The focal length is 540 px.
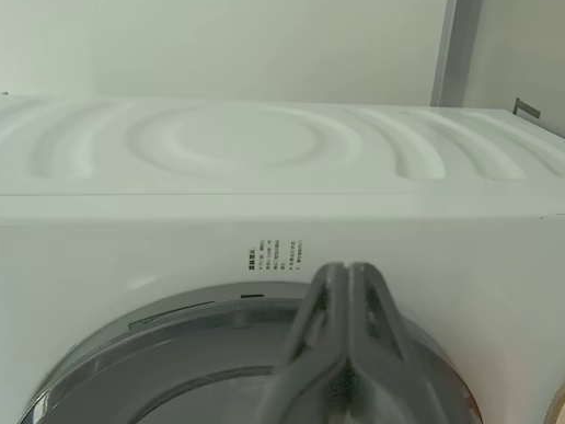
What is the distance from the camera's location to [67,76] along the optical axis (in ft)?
2.591

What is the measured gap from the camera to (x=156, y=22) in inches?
30.69

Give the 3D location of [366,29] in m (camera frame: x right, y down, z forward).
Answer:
(0.127, -0.275, 0.816)

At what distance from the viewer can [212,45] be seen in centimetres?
80.7

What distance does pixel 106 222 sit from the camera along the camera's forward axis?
0.352 meters

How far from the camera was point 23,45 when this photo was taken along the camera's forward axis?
77.3 centimetres

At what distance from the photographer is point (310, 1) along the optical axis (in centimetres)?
79.4

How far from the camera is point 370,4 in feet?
2.622

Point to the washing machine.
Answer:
[241,167]

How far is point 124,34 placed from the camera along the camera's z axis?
0.780 metres
